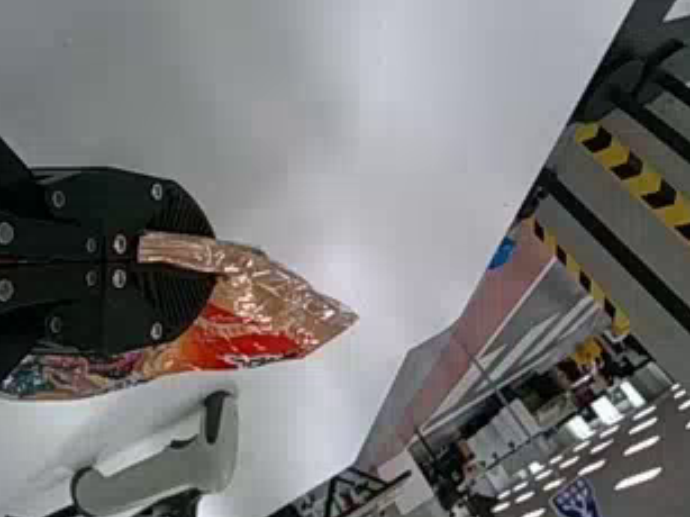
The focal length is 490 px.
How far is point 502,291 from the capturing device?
382.3 cm

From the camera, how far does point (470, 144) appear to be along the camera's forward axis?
39.6 centimetres

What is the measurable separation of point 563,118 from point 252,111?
31.2 centimetres

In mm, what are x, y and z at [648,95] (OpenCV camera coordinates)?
(1496, -805, 2318)

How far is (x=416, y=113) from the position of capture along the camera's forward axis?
12.99 inches

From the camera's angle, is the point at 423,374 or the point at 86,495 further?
the point at 423,374

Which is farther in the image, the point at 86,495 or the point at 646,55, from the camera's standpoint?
the point at 646,55

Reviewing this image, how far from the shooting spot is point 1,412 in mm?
356

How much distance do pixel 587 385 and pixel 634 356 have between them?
46.49 inches

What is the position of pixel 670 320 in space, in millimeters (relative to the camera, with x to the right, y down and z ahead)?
(1501, 285, 2157)

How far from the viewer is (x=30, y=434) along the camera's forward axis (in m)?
0.398

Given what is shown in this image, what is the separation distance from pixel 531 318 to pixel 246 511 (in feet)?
15.617

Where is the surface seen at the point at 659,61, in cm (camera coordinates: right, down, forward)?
(144.4, -90.5, 215.3)

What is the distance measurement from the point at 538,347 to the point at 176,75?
830.1cm

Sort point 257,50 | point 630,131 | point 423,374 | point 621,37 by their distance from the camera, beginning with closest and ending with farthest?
point 257,50
point 621,37
point 630,131
point 423,374

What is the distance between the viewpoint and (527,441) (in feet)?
32.499

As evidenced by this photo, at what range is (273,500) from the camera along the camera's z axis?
1.438 meters

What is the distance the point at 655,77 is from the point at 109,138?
2638mm

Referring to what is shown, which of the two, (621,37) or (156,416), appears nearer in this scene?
(156,416)

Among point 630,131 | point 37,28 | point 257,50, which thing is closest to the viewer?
point 37,28

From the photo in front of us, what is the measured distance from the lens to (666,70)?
2.247 meters

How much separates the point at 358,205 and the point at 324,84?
125 mm

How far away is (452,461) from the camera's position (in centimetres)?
1006.6
